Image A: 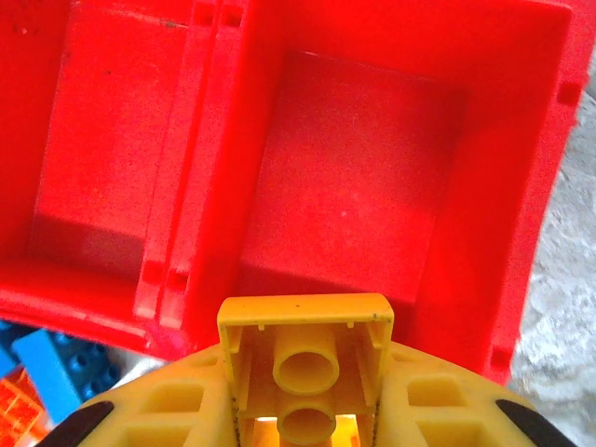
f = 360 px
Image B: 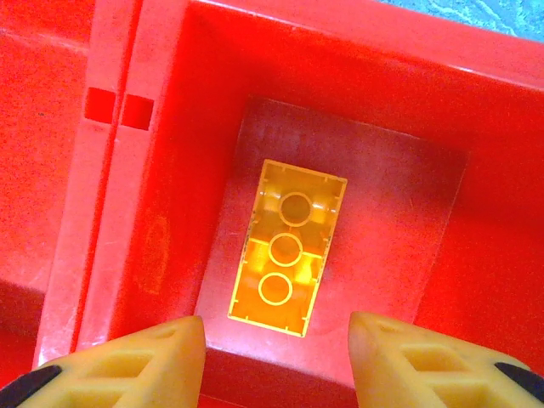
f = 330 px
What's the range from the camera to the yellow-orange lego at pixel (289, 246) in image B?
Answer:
0.128 meters.
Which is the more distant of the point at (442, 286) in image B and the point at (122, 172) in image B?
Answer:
The point at (442, 286) in image B.
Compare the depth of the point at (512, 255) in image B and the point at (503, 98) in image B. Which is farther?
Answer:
The point at (512, 255) in image B.
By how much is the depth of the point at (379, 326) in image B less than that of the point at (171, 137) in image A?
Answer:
0.043 meters.
